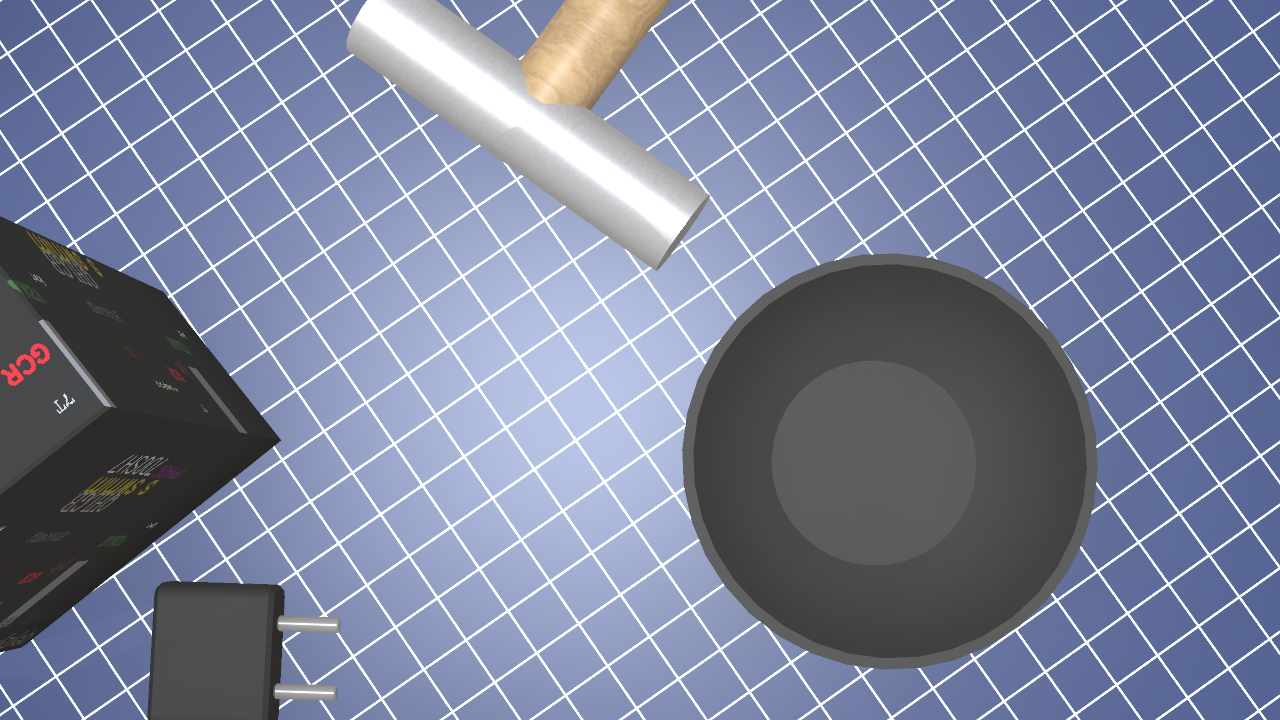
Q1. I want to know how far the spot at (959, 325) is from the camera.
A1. about 0.490 m

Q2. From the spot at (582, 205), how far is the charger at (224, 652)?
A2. about 0.160 m

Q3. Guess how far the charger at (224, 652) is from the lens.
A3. about 0.481 m

